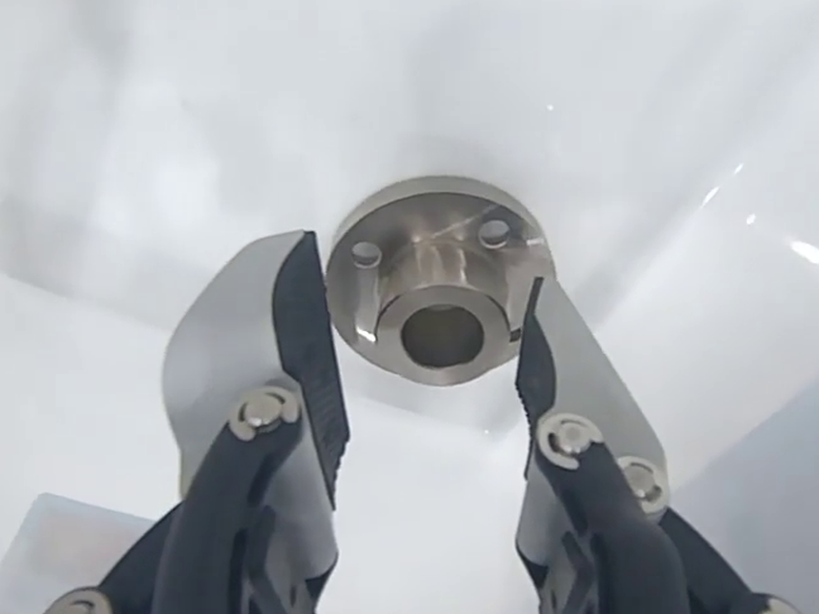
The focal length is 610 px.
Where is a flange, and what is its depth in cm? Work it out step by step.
Pixel: (435, 267)
Edges: (389, 371), (480, 183)
Size in the image = sqrt((480 - 389)^2 + (371 - 183)^2) = 209 px
Real size ≈ 4.9 cm
Distance = focal length * real size / size in the image = 610 * 4.9 / 209 = 14.3 cm
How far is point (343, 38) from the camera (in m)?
0.12
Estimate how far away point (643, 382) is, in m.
0.17
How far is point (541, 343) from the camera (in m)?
0.12
